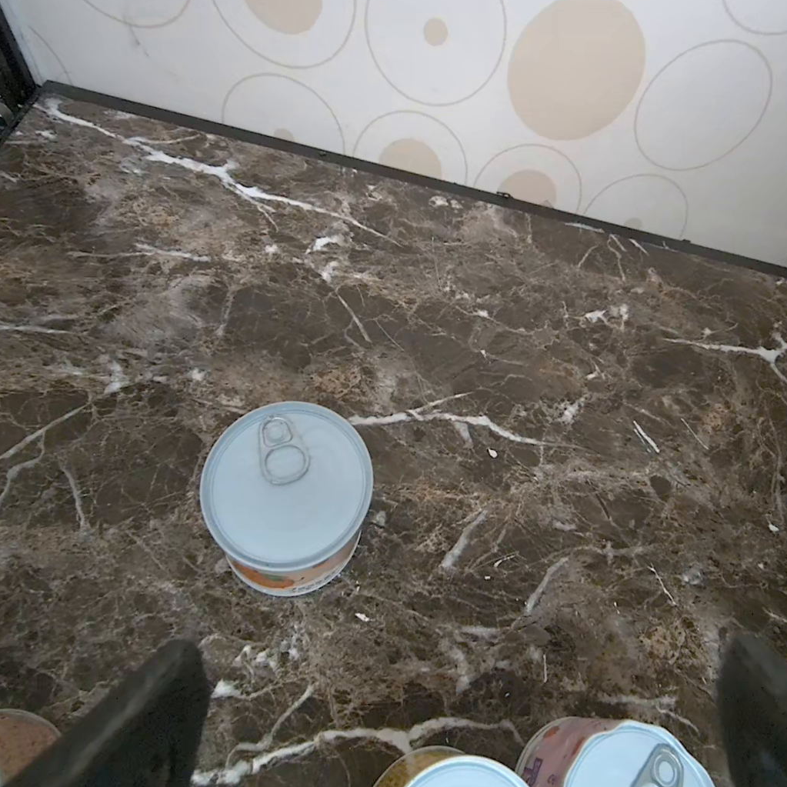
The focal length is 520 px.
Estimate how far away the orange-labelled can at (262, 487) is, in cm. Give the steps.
Real size: about 7.5 cm
Endpoints: (204, 466), (361, 525)
Size in pixels = sqrt((361 - 204)^2 + (525 - 466)^2) = 168 px
Distance = focal length * real size / size in pixels = 520 * 7.5 / 168 = 23.2 cm
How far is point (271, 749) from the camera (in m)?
0.239
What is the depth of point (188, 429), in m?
0.298
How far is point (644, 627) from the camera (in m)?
0.307
